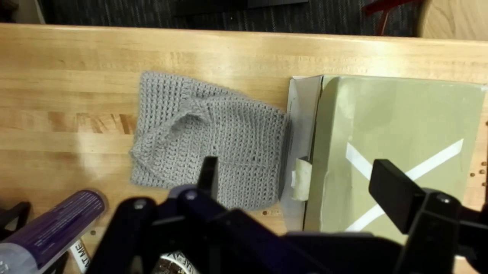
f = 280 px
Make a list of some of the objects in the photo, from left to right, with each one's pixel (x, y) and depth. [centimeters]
purple bottle: [32, 249], 25.6 cm
gray knitted cloth: [182, 121], 32.3 cm
green cardboard box: [428, 129], 19.1 cm

